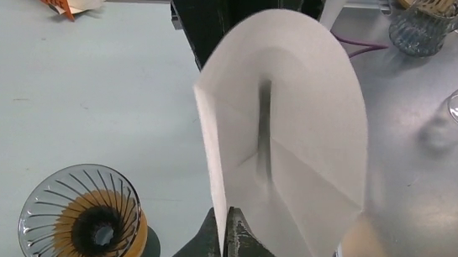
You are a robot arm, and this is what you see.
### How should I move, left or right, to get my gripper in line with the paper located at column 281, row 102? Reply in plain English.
I'm going with right.

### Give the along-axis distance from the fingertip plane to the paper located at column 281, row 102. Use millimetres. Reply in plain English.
The paper located at column 281, row 102 is 39 mm ahead.

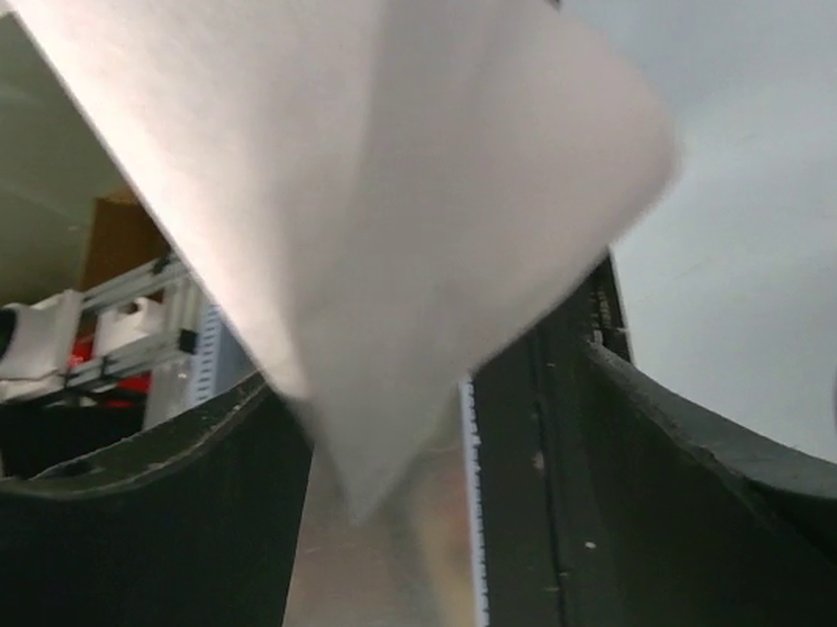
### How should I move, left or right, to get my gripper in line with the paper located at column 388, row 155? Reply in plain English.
I'm going with left.

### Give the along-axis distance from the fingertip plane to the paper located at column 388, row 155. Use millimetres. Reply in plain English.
The paper located at column 388, row 155 is 5 mm ahead.

